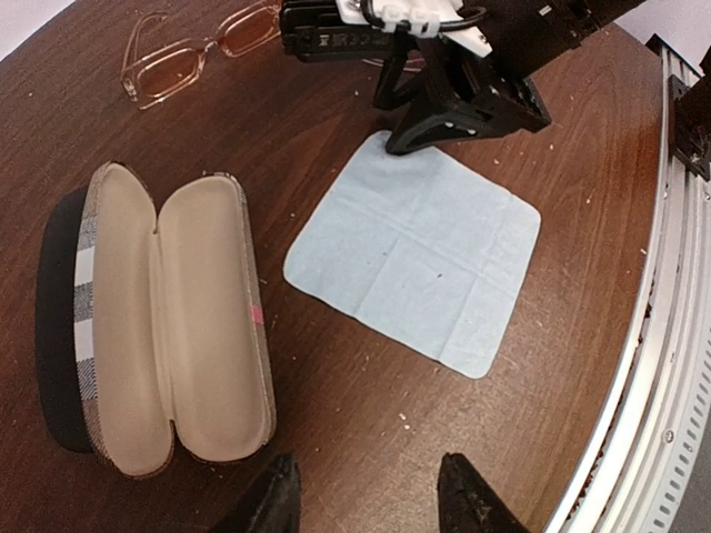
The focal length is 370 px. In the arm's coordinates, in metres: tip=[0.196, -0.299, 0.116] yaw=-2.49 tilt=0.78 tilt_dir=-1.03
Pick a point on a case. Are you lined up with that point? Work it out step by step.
Case: at (169, 361)
Where the gripper would land if lowered straight down: (347, 440)
Offset right in the picture ≈ -0.099 m
Offset up in the picture ≈ 0.037 m
Picture right, in the arm's axes = (cos(yaw), sin(yaw)) = (cos(-2.49), sin(-2.49)) = (-0.795, -0.606)
Picture up, in the arm's axes = (-sin(yaw), cos(yaw)) = (0.606, -0.795)
Move = offset right × picture right + offset up × picture up = -0.099 × (-0.795, -0.606) + 0.037 × (0.606, -0.795) = (0.101, 0.031) m
Goal = tip + move = (0.196, -0.299) + (0.101, 0.031) = (0.297, -0.268) m
Length of the move = √(0.101² + 0.031²) = 0.106 m
Lined up (within 0.02 m)? 0.106 ≥ 0.02, so no
